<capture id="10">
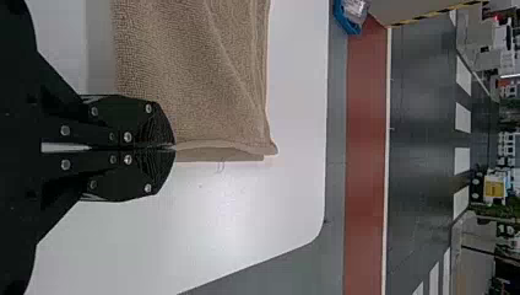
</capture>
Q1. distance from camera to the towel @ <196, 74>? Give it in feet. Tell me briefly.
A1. From the lens, the towel @ <196, 74> is about 0.8 feet away.

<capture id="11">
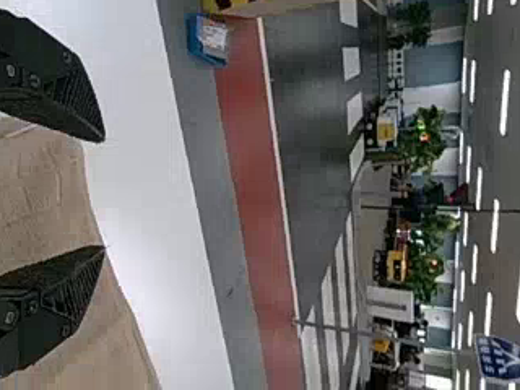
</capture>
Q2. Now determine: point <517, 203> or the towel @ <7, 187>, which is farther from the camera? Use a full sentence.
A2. Of point <517, 203> and the towel @ <7, 187>, the more remote from the camera is point <517, 203>.

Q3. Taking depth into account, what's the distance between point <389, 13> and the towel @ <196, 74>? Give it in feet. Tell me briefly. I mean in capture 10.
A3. Point <389, 13> and the towel @ <196, 74> are 8.7 feet apart.

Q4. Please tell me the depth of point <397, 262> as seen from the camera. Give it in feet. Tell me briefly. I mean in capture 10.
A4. The distance between the lens and point <397, 262> is 9.9 feet.

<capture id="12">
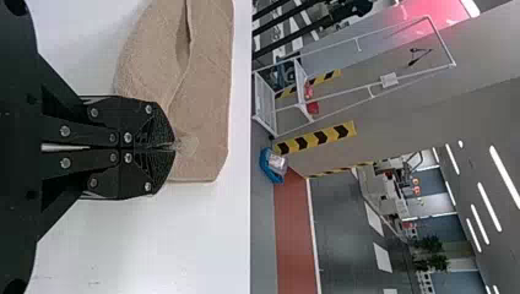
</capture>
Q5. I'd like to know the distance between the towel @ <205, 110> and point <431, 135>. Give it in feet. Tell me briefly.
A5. distance from the towel @ <205, 110> to point <431, 135> is roughly 8.1 feet

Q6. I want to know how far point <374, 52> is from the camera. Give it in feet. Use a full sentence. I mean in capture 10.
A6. As far as I can tell, point <374, 52> is 8.1 feet from the camera.

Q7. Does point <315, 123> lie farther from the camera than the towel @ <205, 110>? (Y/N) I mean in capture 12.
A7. Y.

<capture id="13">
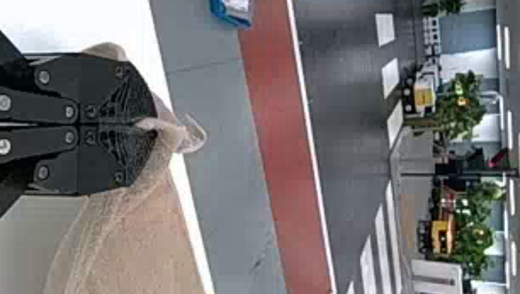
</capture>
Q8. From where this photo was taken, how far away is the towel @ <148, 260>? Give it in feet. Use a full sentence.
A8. The photo places the towel @ <148, 260> at a depth of 1.6 feet.

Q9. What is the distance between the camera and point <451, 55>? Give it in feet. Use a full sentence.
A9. In this image, the depth of point <451, 55> is roughly 43.5 feet.

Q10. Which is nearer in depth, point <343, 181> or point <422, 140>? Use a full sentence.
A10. From the camera's viewpoint, the closer of point <343, 181> and point <422, 140> is point <343, 181>.

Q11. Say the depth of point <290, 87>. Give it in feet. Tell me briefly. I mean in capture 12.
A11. The photo places point <290, 87> at a depth of 9.2 feet.

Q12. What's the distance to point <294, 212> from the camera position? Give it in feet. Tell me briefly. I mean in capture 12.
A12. Along the camera's viewing axis, point <294, 212> is 8.8 feet out.

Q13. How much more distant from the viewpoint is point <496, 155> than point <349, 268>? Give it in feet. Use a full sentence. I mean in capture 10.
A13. The difference in camera distance, point <496, 155> minus point <349, 268>, is 30.2 feet.

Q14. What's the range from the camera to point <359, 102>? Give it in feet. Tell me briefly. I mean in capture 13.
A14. The distance between the lens and point <359, 102> is 15.8 feet.

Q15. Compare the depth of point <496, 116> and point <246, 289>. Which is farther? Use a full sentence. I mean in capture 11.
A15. Comparing how far point <496, 116> and point <246, 289> are from the camera, the farther is point <496, 116>.

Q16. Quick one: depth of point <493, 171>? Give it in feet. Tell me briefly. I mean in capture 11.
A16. The camera sees point <493, 171> at a depth of 27.0 feet.

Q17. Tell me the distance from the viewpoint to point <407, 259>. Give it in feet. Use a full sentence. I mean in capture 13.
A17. As far as I can tell, point <407, 259> is 24.2 feet from the camera.

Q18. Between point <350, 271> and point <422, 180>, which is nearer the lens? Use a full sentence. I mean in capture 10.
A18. Checking point <422, 180> against point <350, 271>, the one with less depth is point <350, 271>.

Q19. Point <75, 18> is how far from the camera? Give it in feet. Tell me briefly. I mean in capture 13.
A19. Point <75, 18> has a depth from the camera of 1.4 feet.

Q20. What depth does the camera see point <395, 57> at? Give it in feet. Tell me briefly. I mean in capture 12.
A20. Point <395, 57> lies at roughly 7.6 feet from the camera.

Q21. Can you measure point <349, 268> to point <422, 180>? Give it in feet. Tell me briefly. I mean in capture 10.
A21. The estimated distance from point <422, 180> to point <349, 268> is 7.3 feet.

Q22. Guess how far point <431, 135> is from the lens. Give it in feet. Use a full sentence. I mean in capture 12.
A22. Seen from the camera, point <431, 135> lies at a depth of 7.7 feet.

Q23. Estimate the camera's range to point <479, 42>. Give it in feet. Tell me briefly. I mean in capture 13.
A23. Point <479, 42> sits 42.0 feet from the camera.

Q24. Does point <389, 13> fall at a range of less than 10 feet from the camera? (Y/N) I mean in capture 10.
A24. Y.

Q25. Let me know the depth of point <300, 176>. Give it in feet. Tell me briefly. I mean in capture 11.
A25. The camera is separated from point <300, 176> by 12.4 feet.

